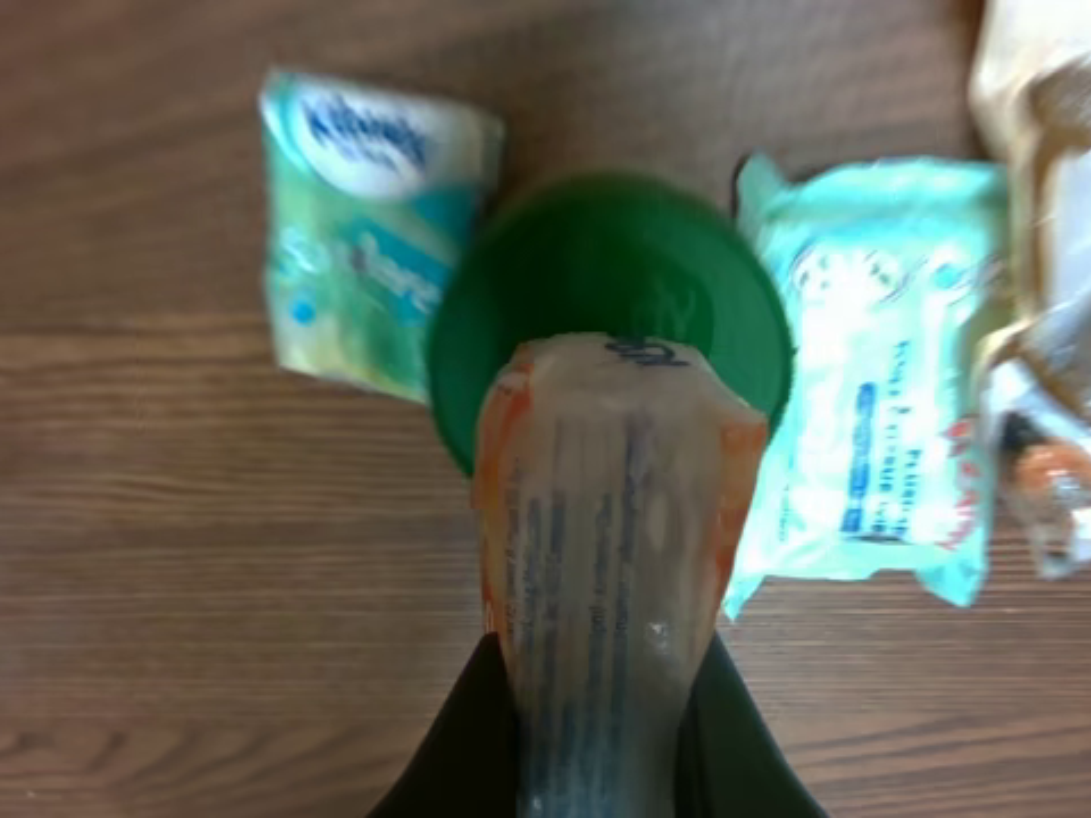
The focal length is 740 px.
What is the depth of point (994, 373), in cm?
18.3
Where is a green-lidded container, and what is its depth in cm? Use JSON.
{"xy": [608, 257], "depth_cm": 11.9}
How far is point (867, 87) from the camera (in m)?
0.185
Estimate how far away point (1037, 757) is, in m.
0.269
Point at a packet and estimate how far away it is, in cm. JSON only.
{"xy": [876, 237], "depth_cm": 18.2}
